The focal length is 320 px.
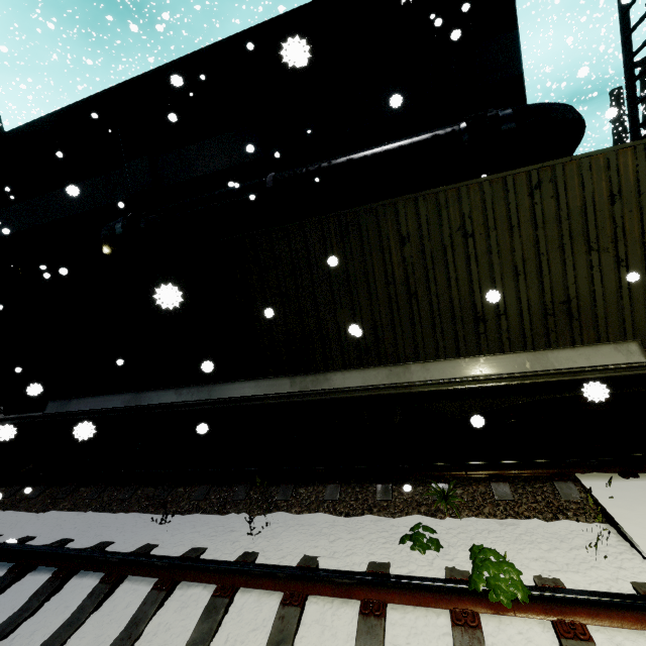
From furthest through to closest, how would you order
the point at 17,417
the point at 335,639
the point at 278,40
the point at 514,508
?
the point at 278,40
the point at 17,417
the point at 514,508
the point at 335,639

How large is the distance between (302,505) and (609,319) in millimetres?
4868

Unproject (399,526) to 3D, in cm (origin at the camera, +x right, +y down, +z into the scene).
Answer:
(96, 255, 405)

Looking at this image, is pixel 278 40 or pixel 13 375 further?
pixel 278 40

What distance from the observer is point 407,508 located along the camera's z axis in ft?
14.3

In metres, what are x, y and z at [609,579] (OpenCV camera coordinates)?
(2.55, 2.29, 2.88)

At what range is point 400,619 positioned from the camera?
2.83 meters

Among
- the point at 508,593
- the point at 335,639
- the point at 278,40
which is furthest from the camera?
the point at 278,40

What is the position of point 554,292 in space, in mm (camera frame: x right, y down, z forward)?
(3048, -405, 4250)

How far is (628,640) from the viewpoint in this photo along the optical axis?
2406 mm

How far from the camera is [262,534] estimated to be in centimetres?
426

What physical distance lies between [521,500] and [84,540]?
6104mm

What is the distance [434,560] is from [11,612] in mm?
4735

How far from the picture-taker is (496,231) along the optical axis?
14.2ft

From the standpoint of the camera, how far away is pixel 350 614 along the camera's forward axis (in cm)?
295

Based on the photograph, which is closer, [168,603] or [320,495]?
[168,603]

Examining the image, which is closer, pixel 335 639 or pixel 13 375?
pixel 335 639

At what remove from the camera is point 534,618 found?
2600 mm

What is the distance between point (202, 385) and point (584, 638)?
17.7 feet

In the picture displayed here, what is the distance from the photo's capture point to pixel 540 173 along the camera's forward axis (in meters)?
4.14

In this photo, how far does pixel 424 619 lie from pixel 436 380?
258 cm

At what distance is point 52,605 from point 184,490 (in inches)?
85.4

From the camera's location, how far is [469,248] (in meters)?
4.42
